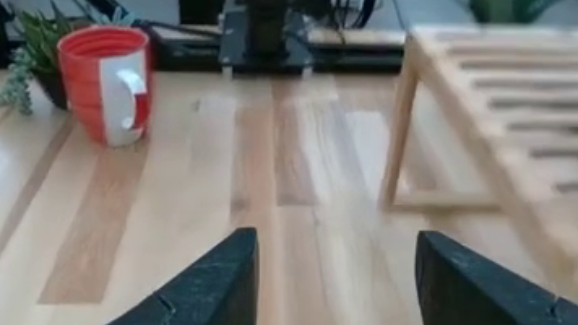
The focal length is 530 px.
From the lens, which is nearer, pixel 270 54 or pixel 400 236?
pixel 400 236

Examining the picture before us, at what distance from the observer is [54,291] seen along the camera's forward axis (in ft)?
1.32

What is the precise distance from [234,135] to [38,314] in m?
0.29

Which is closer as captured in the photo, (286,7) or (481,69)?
(481,69)

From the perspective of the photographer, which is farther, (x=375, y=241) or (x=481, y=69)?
(x=375, y=241)

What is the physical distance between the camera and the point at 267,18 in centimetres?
71.4

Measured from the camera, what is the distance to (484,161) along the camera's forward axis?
0.893 ft

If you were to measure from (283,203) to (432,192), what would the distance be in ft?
0.48

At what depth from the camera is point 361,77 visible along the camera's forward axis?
2.502 feet

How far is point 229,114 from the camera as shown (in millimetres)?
653

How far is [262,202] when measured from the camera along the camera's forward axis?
505 mm

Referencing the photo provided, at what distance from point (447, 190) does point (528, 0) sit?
23.1 cm

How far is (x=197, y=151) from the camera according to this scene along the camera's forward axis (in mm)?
579

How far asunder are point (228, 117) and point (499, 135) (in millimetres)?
411

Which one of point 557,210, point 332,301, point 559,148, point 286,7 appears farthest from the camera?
point 286,7

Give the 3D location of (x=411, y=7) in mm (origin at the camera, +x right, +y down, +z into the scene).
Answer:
(792, -999, 3400)

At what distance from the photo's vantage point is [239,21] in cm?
84.0

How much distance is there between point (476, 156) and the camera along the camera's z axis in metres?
0.28

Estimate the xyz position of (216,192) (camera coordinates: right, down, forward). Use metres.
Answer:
(-0.070, 0.029, 0.516)

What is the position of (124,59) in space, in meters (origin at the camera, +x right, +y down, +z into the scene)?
(-0.161, -0.101, 0.519)

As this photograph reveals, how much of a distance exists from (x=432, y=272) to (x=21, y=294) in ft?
1.27

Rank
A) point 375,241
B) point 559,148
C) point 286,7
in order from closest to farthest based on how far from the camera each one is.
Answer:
point 559,148 < point 375,241 < point 286,7

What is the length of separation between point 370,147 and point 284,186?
0.408 feet
